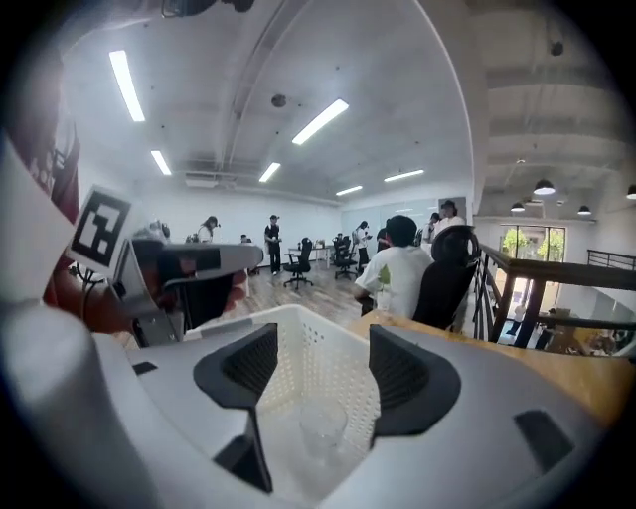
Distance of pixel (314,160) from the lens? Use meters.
Around 4.530 m.
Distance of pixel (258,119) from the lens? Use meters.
Around 2.417 m.
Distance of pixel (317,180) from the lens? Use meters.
Around 5.930 m.
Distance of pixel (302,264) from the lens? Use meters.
Around 3.424 m.
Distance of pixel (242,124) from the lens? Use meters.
Around 2.442 m.
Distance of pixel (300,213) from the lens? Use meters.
Around 6.029 m.
